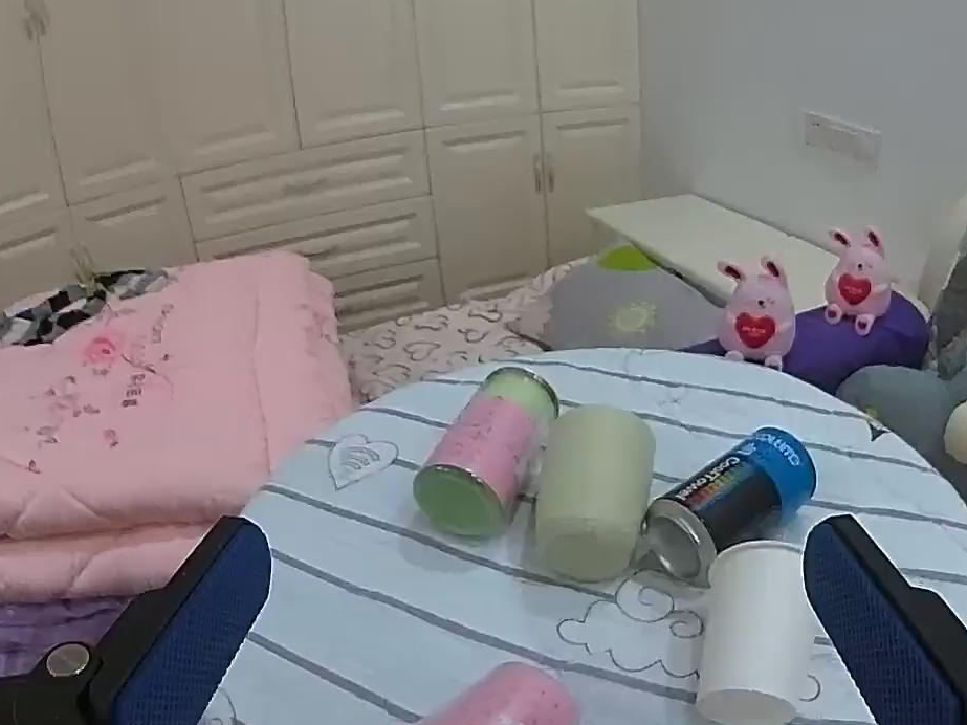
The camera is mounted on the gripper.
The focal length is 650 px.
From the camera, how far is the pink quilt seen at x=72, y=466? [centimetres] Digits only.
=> 74.3
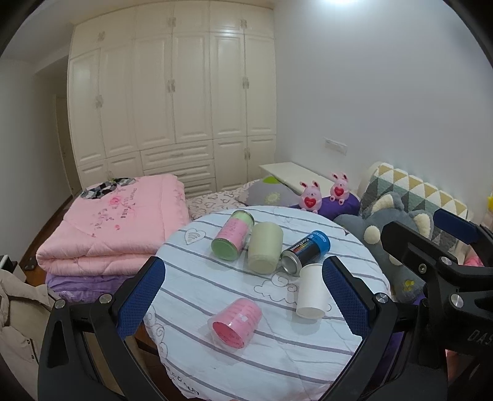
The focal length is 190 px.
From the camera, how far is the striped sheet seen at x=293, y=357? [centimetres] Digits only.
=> 21.6
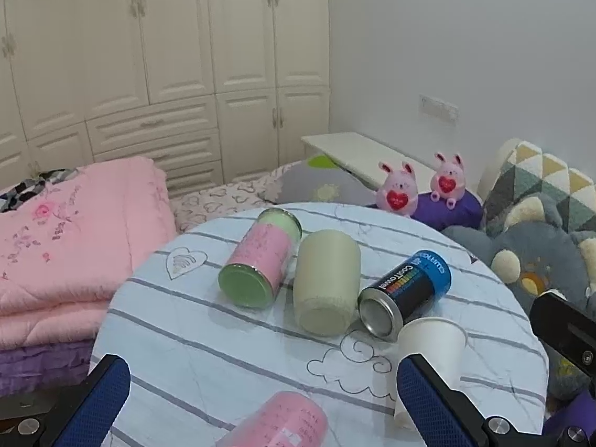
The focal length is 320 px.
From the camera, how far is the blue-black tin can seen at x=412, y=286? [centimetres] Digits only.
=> 31.1
